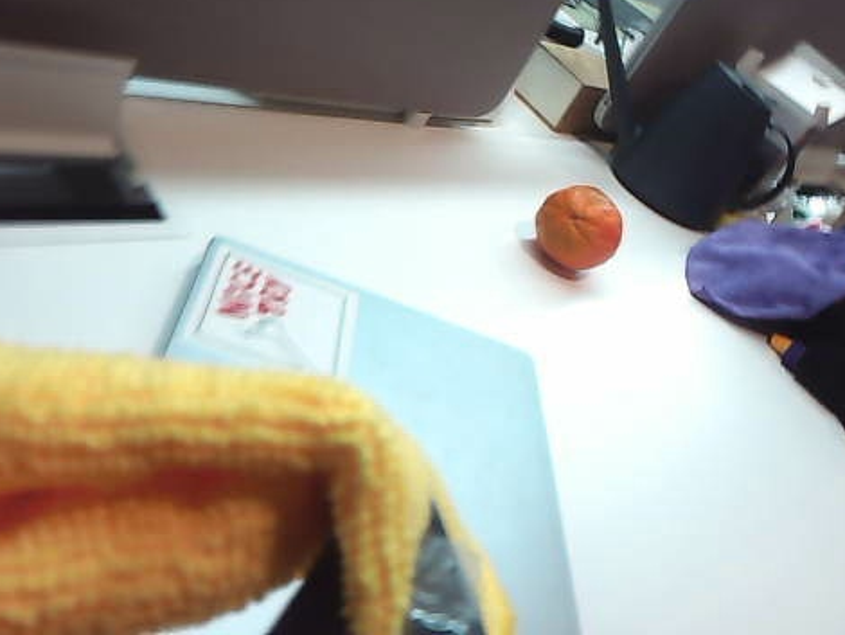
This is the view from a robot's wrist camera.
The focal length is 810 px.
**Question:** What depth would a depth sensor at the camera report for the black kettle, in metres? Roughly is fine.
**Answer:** 0.98

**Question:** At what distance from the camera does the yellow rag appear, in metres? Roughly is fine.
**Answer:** 0.09

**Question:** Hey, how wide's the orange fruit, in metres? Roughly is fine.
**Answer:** 0.09

